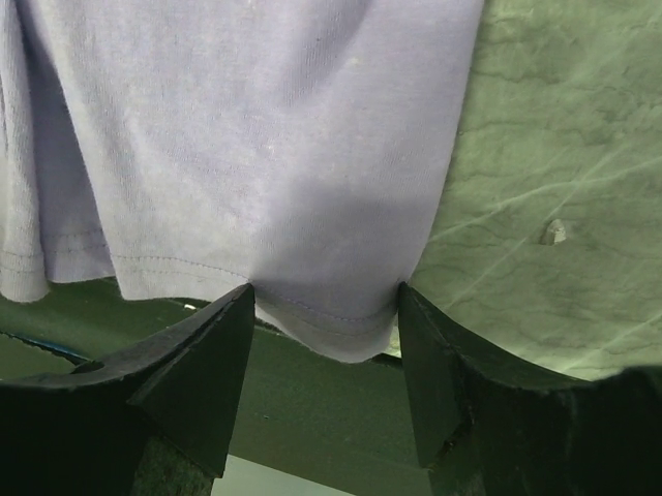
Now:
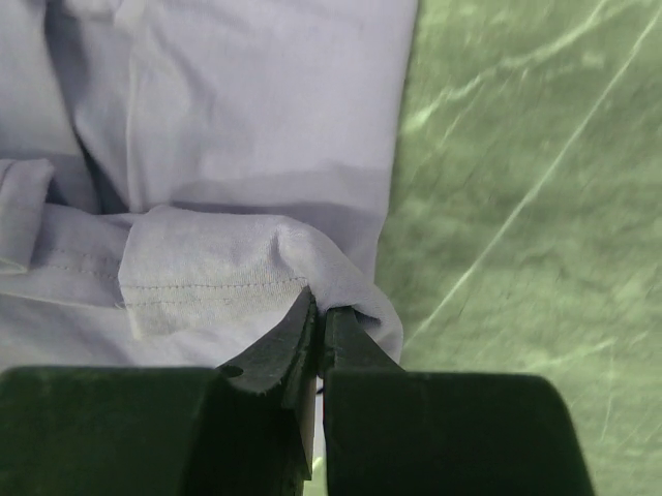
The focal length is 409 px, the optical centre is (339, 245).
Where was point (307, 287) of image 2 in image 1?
moved
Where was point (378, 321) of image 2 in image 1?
moved
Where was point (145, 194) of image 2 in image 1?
out of view
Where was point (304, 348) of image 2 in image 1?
on the gripper
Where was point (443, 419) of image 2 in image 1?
on the gripper
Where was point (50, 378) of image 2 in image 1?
on the gripper
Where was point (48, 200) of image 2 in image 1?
out of view
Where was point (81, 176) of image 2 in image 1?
out of view
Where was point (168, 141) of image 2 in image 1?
out of view
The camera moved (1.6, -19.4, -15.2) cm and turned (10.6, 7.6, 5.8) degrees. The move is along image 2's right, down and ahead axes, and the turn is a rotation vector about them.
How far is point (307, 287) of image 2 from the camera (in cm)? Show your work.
Match in image 1: it moved, so can't triangulate
Estimated depth ≈ 14.1 cm
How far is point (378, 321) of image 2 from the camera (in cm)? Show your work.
Match in image 1: it moved, so can't triangulate
Estimated depth ≈ 15.2 cm
